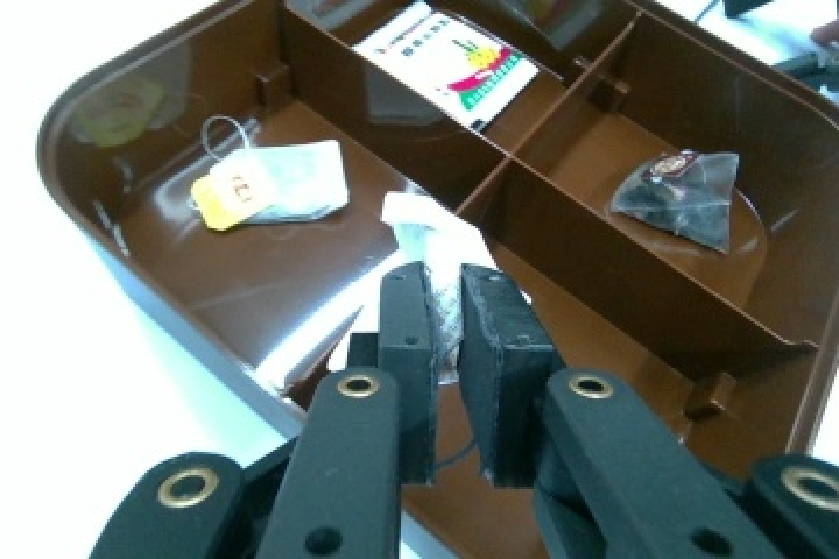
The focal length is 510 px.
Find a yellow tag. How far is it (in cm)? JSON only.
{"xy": [236, 192], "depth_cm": 21.7}
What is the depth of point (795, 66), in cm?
29.0
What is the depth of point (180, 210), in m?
0.217
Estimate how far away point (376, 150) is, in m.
0.242
